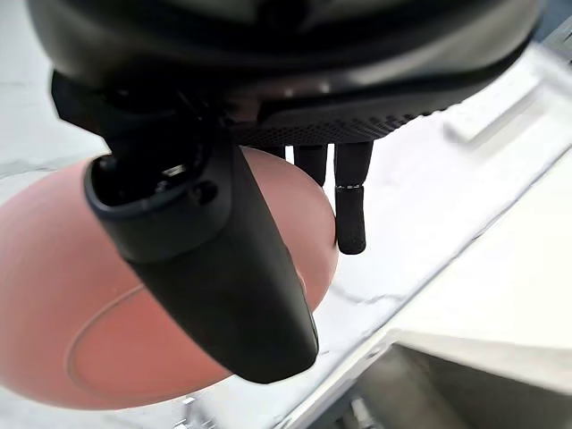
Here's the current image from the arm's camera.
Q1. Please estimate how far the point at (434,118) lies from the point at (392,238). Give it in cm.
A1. 28.6

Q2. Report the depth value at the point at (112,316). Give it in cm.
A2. 9.0

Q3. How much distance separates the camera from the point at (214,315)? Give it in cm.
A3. 6.0

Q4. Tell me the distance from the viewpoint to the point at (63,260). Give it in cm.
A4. 8.0

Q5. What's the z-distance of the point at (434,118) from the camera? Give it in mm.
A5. 581

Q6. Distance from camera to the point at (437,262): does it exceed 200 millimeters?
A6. yes

